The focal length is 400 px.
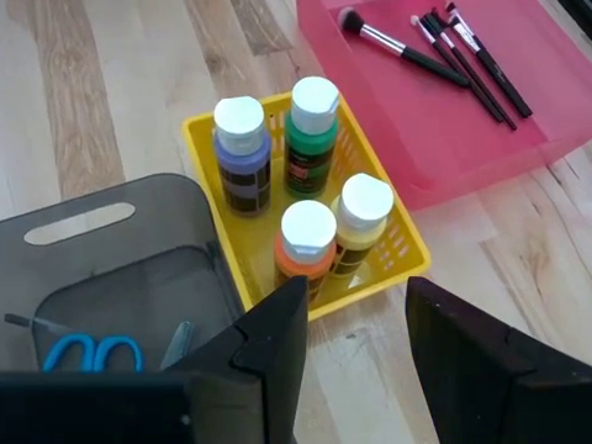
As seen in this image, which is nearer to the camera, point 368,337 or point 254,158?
point 254,158

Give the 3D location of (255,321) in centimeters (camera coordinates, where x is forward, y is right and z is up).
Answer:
(7.8, -0.8, -1.9)

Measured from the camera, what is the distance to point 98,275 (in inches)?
11.07

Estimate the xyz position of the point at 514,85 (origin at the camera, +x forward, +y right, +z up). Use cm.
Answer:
(37.5, 21.3, 13.2)

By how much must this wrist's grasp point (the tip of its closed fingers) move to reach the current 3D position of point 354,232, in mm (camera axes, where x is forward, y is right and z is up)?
(103, 14, 13)

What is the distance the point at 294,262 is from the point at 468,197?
7.47 inches

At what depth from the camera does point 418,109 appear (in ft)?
1.183

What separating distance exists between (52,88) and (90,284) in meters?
0.181

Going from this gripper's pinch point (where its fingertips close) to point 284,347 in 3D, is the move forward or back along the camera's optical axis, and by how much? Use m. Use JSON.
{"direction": "back", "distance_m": 0.037}

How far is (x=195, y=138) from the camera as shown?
10.86 inches

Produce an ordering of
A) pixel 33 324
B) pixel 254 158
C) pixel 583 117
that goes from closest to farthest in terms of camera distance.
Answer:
pixel 254 158 → pixel 33 324 → pixel 583 117

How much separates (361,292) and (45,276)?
0.640 feet

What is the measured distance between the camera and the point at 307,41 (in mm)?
388

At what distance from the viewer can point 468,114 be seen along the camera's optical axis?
14.25 inches

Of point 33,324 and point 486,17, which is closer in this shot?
point 33,324

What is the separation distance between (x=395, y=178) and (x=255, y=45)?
0.649 feet

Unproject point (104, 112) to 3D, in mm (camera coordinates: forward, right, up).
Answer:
(340, -158, 90)

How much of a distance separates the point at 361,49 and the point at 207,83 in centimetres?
15.1

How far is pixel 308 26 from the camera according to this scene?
367 millimetres

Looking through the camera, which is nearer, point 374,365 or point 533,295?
point 374,365

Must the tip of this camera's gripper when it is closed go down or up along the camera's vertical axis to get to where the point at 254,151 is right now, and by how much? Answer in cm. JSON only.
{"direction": "up", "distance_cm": 6.0}

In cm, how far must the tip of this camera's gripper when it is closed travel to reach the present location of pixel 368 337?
18.0

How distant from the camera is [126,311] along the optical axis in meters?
0.272

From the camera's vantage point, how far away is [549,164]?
339 millimetres

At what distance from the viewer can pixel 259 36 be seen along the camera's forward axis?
15.27 inches

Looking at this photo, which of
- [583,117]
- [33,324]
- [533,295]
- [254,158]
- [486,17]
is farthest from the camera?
[486,17]

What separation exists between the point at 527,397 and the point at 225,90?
1.143ft
